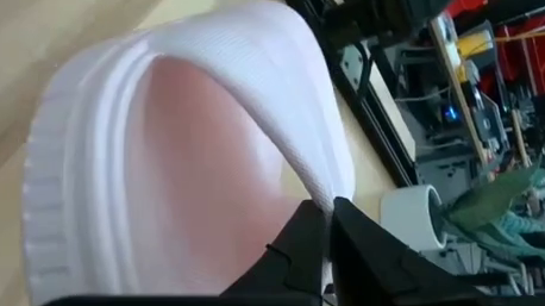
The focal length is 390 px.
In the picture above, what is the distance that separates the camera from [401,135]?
722 mm

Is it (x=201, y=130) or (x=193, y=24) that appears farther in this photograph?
(x=201, y=130)

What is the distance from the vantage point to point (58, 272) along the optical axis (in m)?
0.088

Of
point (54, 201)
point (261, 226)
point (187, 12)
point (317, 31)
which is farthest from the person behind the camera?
point (317, 31)

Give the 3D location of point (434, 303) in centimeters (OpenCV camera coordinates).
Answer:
(1.9, 1.8, 4.5)

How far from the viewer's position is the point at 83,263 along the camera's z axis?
0.088 m

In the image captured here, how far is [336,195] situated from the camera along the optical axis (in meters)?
0.106

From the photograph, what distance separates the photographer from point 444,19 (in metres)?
2.091

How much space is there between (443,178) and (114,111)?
4.745 metres

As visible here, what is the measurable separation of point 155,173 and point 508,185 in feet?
1.567

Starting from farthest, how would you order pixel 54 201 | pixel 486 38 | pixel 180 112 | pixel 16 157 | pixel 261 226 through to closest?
1. pixel 486 38
2. pixel 16 157
3. pixel 261 226
4. pixel 180 112
5. pixel 54 201

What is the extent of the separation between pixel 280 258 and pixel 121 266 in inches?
1.72

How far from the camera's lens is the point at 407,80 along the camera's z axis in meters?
2.803

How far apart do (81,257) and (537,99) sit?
5.250m

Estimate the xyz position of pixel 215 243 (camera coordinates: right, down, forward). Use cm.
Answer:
(-2.0, 3.2, 13.7)

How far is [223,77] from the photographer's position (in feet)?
0.315

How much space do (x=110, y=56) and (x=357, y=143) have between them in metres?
0.490

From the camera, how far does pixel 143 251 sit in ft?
0.338

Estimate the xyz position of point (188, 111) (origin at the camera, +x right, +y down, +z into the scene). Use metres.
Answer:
(-0.027, -0.014, 0.128)

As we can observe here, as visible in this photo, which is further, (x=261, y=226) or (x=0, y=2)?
(x=0, y=2)

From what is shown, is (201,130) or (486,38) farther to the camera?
(486,38)

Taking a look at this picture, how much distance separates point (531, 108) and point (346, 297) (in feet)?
16.853

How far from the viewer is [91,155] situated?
0.092 meters
